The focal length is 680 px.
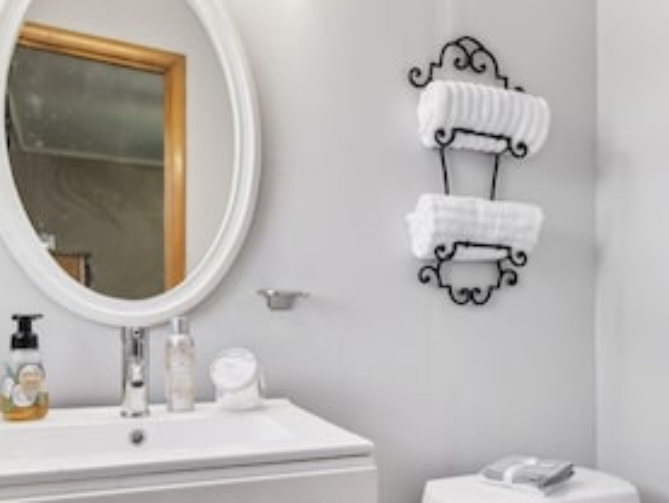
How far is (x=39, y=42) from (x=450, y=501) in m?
1.22

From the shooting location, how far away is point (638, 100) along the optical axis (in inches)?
69.7

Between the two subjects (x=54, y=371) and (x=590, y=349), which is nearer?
(x=54, y=371)

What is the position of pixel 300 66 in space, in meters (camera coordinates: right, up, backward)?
(-0.07, 0.41, -1.62)

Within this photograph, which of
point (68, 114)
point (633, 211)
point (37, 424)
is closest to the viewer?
point (37, 424)

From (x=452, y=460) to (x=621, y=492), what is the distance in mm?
431

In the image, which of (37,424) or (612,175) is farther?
(612,175)

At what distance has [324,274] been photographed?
158cm

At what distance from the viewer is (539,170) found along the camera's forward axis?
182 centimetres

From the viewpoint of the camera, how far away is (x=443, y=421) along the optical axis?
1.65m

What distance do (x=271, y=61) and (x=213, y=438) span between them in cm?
84

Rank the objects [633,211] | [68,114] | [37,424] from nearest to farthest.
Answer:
[37,424]
[68,114]
[633,211]

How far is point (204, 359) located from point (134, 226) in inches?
12.1

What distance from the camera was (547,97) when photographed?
1.86 meters

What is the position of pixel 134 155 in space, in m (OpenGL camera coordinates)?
(-0.40, 0.19, -1.49)

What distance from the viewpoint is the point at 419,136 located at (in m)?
1.70

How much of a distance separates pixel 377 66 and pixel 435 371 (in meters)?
0.75

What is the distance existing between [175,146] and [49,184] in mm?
256

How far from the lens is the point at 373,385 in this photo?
5.23 feet

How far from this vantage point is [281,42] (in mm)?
1613

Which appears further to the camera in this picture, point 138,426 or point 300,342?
point 300,342

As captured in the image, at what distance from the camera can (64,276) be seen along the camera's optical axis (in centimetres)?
140

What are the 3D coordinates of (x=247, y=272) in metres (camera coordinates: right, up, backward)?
(-0.18, -0.05, -1.52)
